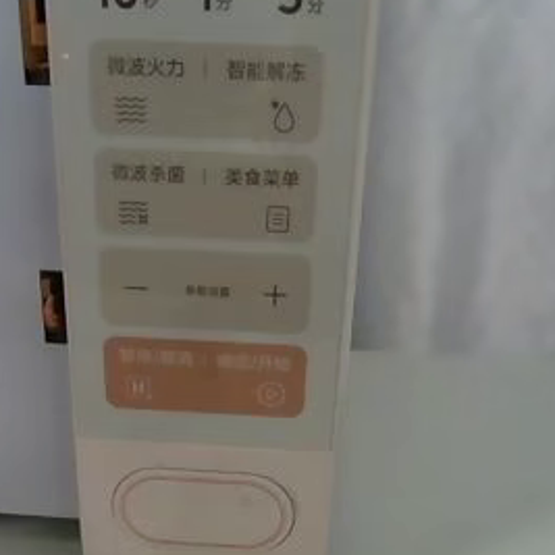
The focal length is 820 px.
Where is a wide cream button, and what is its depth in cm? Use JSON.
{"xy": [213, 508], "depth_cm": 25.9}
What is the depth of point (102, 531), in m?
0.266
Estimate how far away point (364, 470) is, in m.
0.366
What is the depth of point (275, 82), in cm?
20.3
